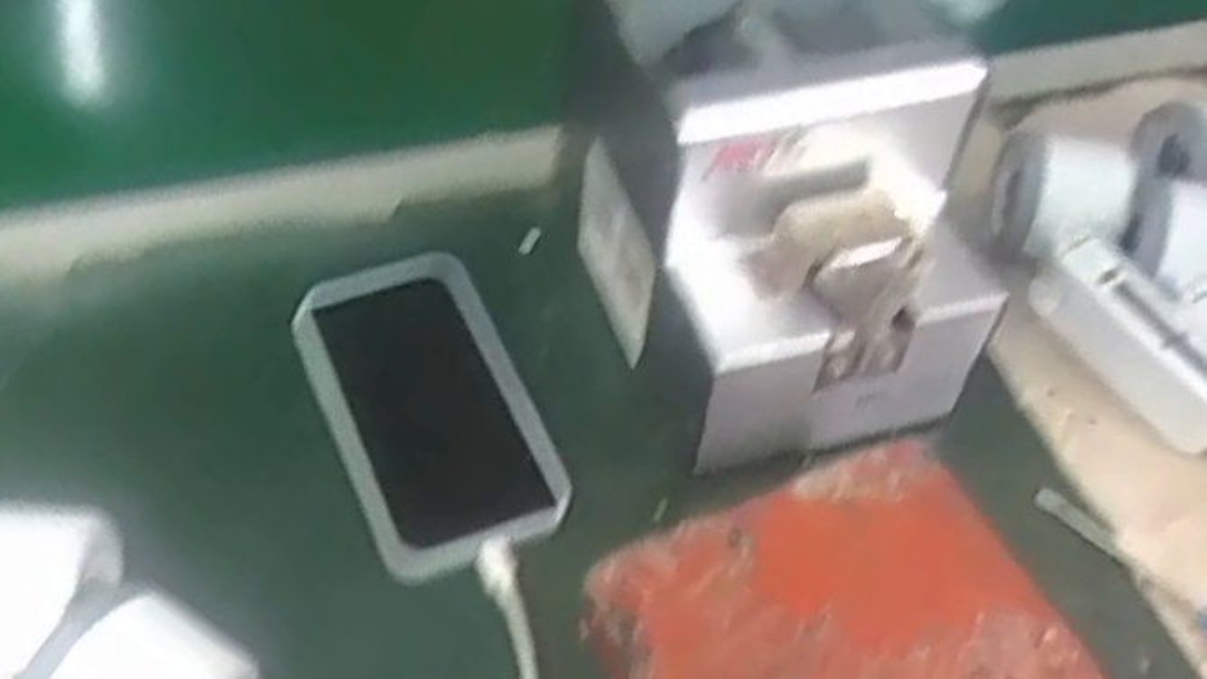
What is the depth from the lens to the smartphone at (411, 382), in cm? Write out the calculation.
Edges: (352, 273), (472, 563)
True span across the view: about 13.0 cm
Apparent span = sqrt((472 - 352)^2 + (563 - 273)^2) = 314 px
Focal length: about 1280 px
Distance from the camera = focal length * true span / apparent span = 1280 * 13.0 / 314 = 53.0 cm
